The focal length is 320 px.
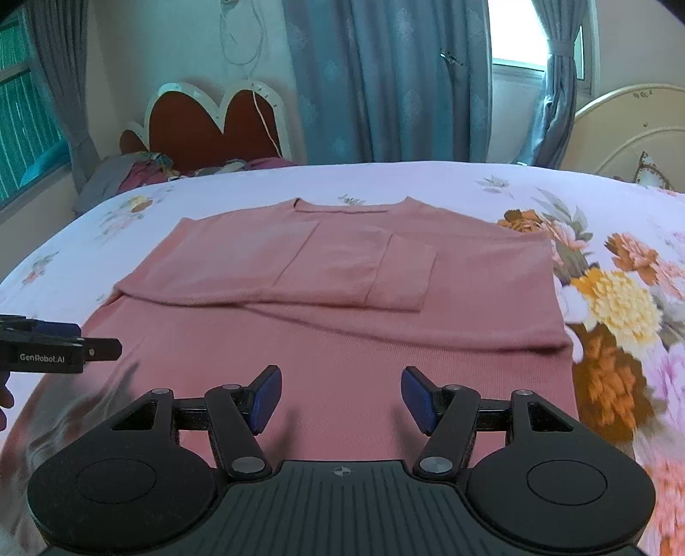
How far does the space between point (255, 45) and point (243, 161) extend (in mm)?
629

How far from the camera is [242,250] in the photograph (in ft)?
1.237

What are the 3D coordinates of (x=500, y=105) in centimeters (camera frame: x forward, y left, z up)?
(104.1, -67.5, 80.1)

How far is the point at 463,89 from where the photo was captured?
98.3 cm

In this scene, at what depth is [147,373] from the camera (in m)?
0.241

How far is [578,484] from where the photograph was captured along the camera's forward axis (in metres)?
0.041

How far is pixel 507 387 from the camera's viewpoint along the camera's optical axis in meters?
0.193

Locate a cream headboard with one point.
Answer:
[634, 128]

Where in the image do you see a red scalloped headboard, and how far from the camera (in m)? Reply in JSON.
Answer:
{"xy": [214, 128], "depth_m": 1.484}

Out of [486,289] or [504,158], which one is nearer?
[486,289]

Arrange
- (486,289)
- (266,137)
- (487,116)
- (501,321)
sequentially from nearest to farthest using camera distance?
(501,321) → (486,289) → (487,116) → (266,137)

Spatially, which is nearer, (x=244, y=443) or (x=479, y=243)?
(x=244, y=443)

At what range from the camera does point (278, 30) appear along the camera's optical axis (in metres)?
1.103

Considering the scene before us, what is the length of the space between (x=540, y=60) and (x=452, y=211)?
3.953 ft

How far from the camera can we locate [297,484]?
5.2 centimetres

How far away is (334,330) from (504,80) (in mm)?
1363

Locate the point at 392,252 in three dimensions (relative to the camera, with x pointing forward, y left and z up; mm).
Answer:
(321, -54, 45)

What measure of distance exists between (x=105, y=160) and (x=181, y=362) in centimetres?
217.3

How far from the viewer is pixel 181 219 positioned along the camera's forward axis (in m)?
0.482
